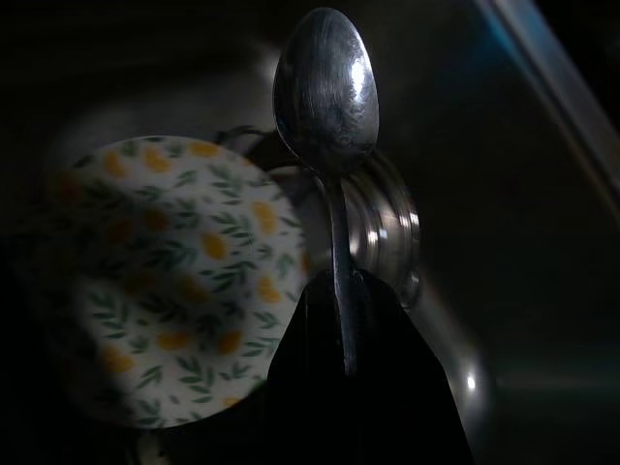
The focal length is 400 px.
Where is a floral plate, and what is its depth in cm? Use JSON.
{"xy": [158, 256], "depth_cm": 25.6}
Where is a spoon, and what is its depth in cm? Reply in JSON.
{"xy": [325, 106], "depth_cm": 12.3}
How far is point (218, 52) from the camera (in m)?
0.363
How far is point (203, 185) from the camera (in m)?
0.275
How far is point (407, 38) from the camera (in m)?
0.305
